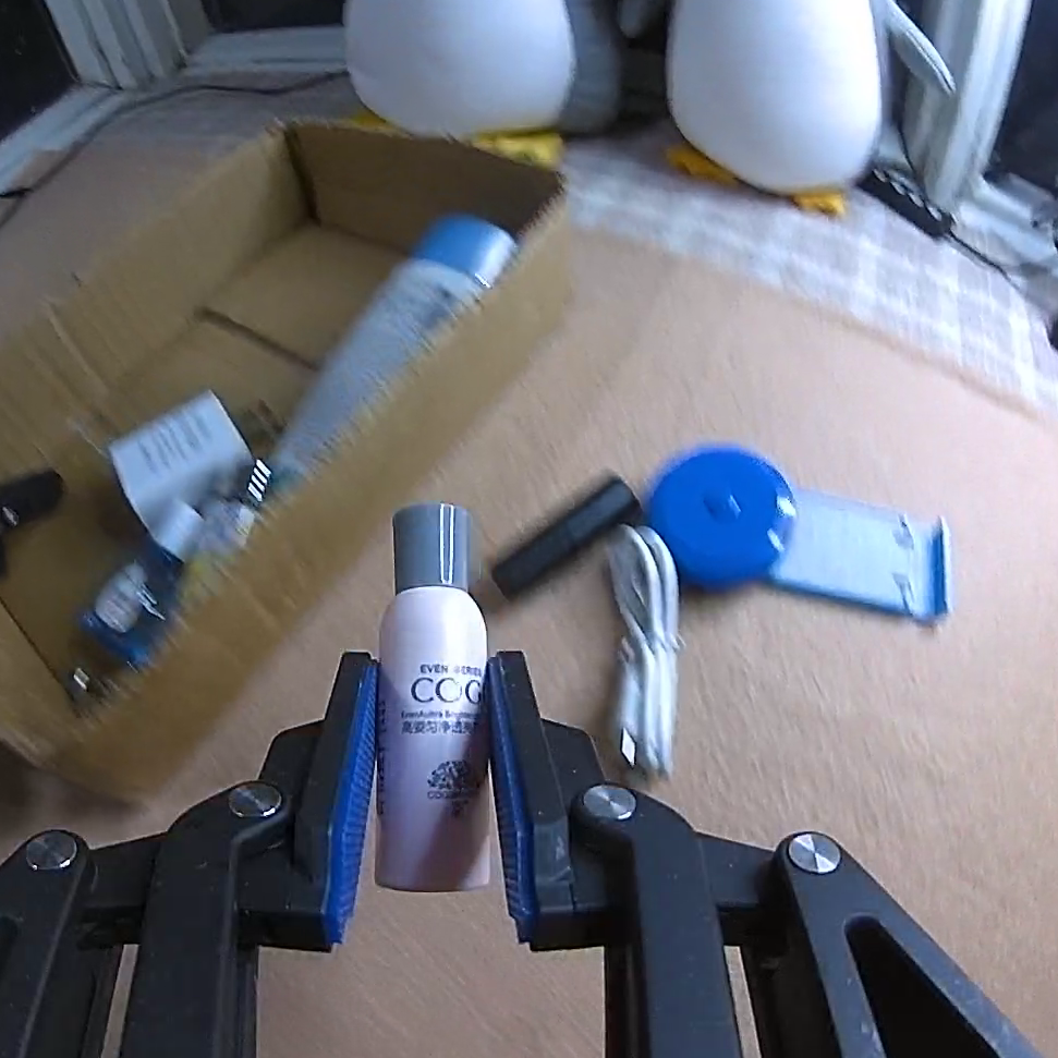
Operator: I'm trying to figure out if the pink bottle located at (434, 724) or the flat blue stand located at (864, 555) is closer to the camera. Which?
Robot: pink bottle
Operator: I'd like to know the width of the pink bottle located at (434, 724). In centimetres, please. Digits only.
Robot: 2
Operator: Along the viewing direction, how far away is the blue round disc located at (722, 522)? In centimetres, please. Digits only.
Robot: 20
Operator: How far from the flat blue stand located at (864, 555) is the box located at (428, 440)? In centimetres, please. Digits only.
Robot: 16
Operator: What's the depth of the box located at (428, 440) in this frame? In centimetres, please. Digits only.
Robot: 22
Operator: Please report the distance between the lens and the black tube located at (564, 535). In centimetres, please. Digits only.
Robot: 21
